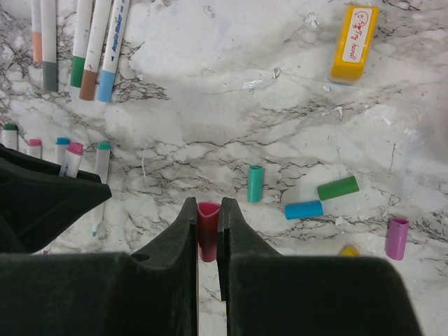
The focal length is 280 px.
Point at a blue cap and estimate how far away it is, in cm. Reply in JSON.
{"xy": [108, 77], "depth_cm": 26.8}
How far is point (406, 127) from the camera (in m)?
0.201
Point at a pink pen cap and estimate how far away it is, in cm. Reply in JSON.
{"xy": [399, 225], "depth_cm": 20.5}
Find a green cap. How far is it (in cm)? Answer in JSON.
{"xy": [78, 62], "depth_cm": 27.7}
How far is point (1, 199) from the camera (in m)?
0.181
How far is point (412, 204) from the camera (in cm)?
20.9
